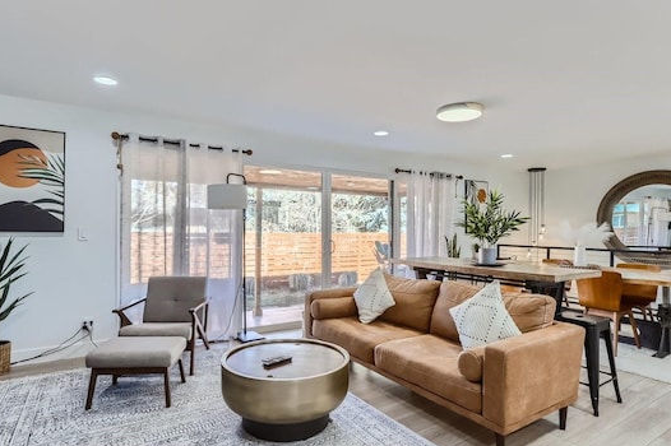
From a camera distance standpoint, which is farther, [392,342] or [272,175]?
[272,175]

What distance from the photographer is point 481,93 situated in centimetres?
330

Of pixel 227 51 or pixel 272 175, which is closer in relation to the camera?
pixel 227 51

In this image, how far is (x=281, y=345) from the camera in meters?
2.84

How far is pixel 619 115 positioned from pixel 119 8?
13.9ft

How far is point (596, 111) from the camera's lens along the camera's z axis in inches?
149

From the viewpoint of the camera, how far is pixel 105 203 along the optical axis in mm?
3806

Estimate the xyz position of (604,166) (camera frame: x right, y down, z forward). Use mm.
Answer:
(4361, -919, 6638)

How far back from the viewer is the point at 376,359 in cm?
290

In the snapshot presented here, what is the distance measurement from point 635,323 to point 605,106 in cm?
235

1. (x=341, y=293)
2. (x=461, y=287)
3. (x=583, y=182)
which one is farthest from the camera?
(x=583, y=182)

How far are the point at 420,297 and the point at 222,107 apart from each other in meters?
2.48

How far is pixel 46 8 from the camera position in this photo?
79.8 inches

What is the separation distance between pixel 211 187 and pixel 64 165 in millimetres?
1322

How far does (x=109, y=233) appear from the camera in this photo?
381 centimetres

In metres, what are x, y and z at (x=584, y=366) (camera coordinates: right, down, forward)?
(2.15, 1.24, 3.49)

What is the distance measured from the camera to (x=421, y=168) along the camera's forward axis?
6.18 metres

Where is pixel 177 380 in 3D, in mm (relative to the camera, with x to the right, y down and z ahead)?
(-1263, 1261, 3123)

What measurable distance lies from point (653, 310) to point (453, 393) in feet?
12.6

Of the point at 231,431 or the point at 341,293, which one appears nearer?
the point at 231,431

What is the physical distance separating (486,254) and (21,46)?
386cm

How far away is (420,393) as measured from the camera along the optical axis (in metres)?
2.54

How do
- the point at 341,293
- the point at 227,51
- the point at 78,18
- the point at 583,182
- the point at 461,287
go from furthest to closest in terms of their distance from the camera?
1. the point at 583,182
2. the point at 341,293
3. the point at 461,287
4. the point at 227,51
5. the point at 78,18
